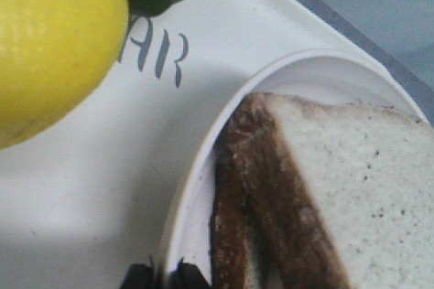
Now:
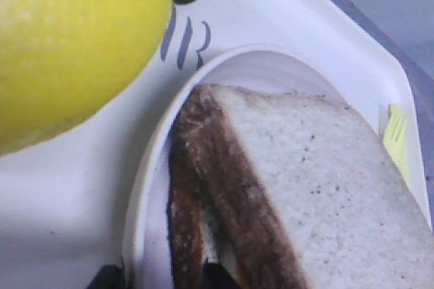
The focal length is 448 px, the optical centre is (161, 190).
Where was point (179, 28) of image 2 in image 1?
[155, 41]
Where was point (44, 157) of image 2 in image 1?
[21, 162]
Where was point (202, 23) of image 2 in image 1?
[179, 35]
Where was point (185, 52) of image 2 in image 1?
[163, 62]
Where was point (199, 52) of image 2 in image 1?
[177, 62]
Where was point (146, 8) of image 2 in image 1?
[97, 18]
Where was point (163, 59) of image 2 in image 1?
[140, 69]
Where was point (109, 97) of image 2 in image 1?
[67, 100]
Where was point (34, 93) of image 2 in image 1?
out of view
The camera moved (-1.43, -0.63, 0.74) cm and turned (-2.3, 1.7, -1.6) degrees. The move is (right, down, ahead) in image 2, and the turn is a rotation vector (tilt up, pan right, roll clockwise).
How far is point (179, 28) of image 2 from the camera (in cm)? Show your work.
Same point in image 1: (155, 41)
Lens distortion: small
With the camera's turn undone = (155, 41) rotated by (2.3, -1.7, 1.6) degrees = (146, 20)
Parallax in x = 146 - 179 = -33 px
Pixels from centre = 146 - 161 = -15 px
Depth = (focal length · move right - pixels from centre · move ahead) / parallax = (448 · (-1.43) - (-15) · 0.74) / (-33) = (-640.64 - (-11.1)) / (-33) = -629.54 / (-33) = 19.1 cm
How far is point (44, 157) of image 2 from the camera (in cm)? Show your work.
Same point in image 1: (21, 162)
Lens distortion: small
With the camera's turn undone = (21, 162) rotated by (2.3, -1.7, 1.6) degrees = (7, 139)
Parallax in x = 7 - 44 = -37 px
Pixels from centre = 7 - 161 = -154 px
Depth = (focal length · move right - pixels from centre · move ahead) / parallax = (448 · (-1.43) - (-154) · 0.74) / (-37) = (-640.64 - (-113.96)) / (-37) = -526.68 / (-37) = 14.2 cm
